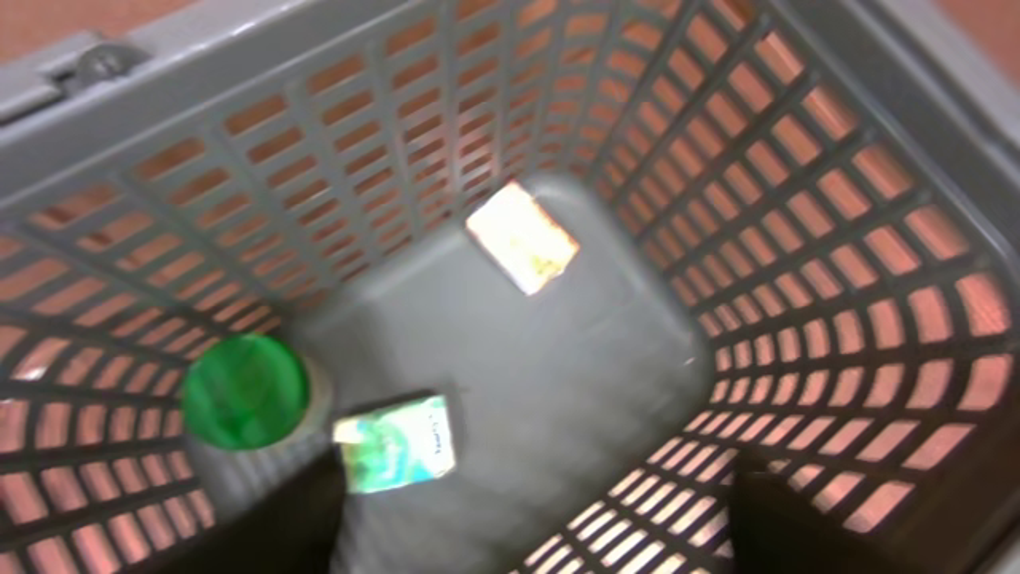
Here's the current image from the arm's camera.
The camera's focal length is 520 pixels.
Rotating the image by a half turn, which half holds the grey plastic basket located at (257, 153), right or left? Right.
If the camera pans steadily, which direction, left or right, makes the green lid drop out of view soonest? Right.
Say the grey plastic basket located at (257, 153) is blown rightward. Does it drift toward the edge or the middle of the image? The middle.
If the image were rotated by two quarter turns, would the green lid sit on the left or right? Right.
